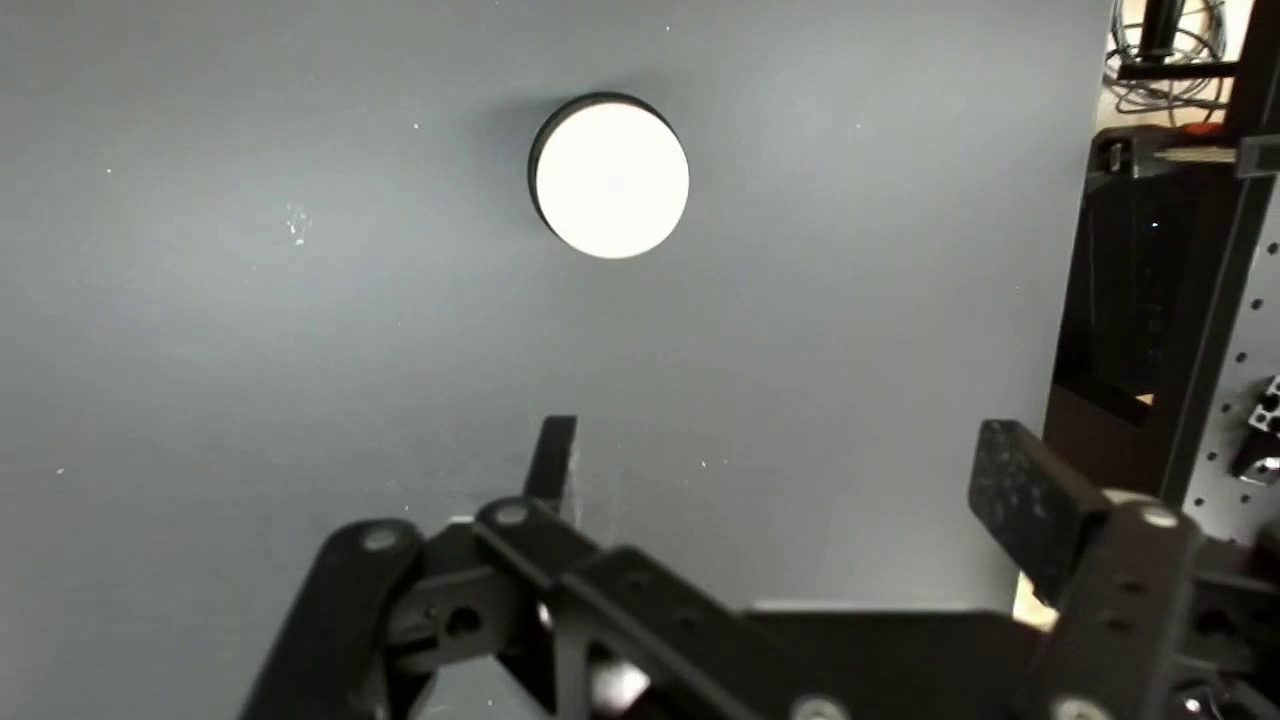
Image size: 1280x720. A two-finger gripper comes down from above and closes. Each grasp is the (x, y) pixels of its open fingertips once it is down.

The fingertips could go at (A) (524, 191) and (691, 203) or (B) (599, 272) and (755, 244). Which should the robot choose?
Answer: A

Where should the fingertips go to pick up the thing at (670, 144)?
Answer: [[537, 240], [685, 116]]

